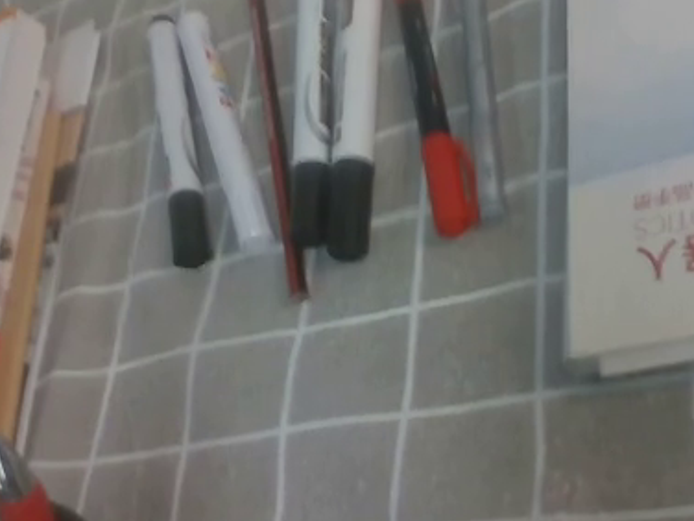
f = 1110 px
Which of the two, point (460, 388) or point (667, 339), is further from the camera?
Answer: point (460, 388)
